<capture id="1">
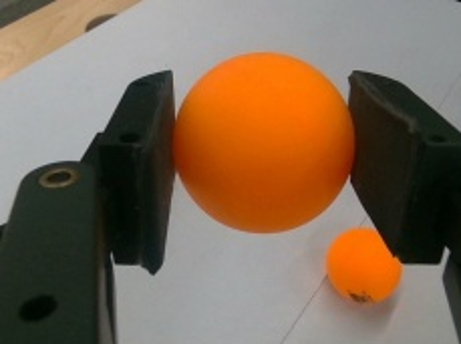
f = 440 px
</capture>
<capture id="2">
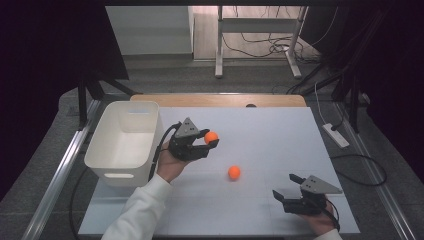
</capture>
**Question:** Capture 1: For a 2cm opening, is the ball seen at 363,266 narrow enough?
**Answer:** No.

